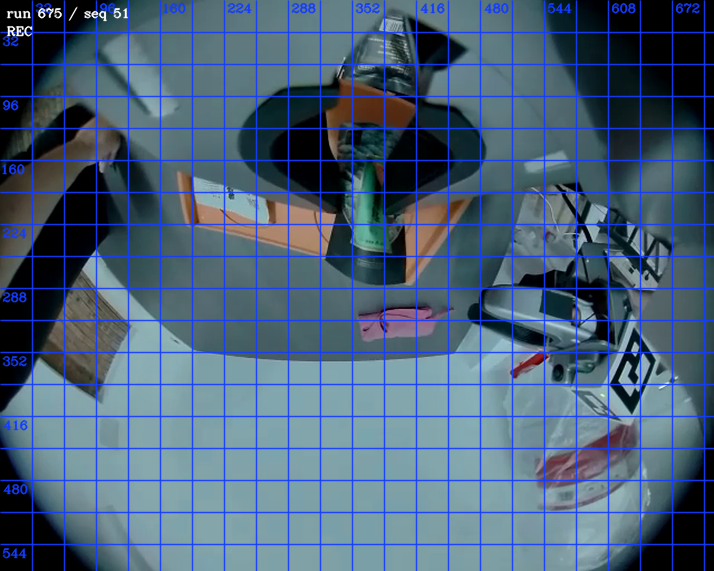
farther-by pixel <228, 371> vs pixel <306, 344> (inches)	3.9
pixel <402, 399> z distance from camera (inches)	16.3
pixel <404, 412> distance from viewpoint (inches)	15.4
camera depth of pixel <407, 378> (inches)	17.8
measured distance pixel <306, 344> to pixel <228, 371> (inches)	17.0
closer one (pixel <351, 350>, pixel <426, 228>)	pixel <426, 228>
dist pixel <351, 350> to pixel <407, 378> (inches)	7.4
